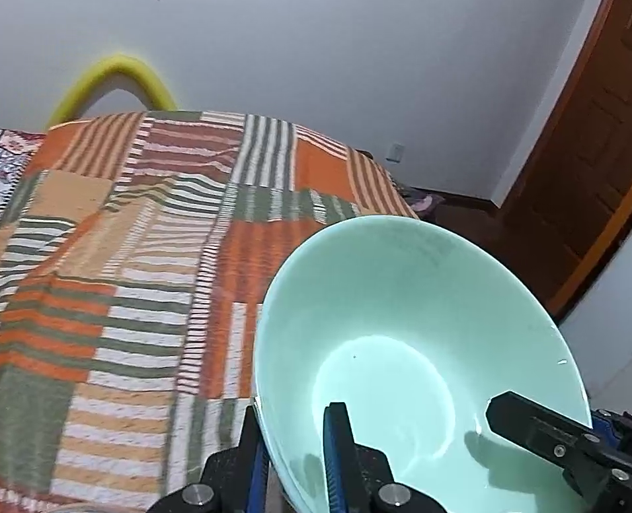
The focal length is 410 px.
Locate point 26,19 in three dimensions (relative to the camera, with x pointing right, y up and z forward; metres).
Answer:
(-0.943, 0.853, 0.935)

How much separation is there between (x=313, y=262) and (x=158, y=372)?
23.7 cm

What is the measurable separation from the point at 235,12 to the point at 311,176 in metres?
0.946

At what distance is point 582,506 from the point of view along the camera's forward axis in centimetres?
10.3

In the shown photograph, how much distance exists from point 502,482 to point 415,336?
0.076 metres

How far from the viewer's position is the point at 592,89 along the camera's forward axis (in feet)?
5.441

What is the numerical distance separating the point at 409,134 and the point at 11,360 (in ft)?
6.224

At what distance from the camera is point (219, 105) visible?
1.478 metres

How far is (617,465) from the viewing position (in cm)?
9.5

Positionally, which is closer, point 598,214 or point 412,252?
point 412,252

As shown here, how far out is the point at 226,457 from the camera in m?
0.087

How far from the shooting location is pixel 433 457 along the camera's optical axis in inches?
5.82

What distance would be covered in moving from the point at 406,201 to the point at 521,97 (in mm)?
1067

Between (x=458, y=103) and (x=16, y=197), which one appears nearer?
(x=16, y=197)

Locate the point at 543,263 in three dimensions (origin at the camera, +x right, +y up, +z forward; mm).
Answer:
(1251, 0, 1987)

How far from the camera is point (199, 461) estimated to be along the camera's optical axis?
0.840 feet

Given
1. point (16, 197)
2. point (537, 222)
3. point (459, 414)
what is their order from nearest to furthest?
point (459, 414), point (16, 197), point (537, 222)

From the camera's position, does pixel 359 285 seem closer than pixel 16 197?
Yes

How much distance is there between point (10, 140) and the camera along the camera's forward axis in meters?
0.663

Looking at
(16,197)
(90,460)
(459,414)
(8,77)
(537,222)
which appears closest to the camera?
(459,414)

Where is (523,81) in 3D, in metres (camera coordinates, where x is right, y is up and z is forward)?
(1.116, 0.983, 1.852)

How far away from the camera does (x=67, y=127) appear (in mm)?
679

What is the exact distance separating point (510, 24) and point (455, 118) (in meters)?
0.599
